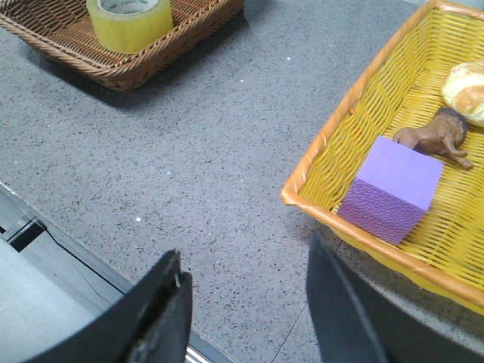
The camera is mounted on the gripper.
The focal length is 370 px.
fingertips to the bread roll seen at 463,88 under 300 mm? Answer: No.
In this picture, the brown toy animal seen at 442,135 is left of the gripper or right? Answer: right
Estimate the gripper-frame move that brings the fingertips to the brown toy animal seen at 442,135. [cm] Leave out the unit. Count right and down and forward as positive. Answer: (20.5, 3.0, 28.2)
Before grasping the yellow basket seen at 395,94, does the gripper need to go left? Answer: No.
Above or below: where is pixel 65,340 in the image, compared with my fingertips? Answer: Below.
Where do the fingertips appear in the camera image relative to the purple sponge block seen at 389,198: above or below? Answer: Below.
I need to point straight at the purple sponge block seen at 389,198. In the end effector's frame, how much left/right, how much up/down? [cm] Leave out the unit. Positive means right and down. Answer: (11.6, 5.4)
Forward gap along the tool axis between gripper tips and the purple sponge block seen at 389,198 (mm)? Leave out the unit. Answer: 178
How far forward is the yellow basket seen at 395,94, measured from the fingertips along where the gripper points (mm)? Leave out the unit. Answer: 356
